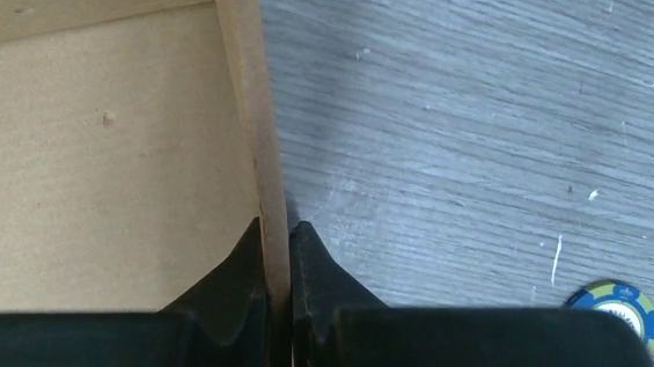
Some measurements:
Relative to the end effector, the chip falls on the right.
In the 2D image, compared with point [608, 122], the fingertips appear lower.
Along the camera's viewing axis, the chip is 17.2 centimetres out.
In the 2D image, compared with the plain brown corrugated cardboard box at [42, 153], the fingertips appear lower.
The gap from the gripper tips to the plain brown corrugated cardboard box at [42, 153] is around 7.3 centimetres.
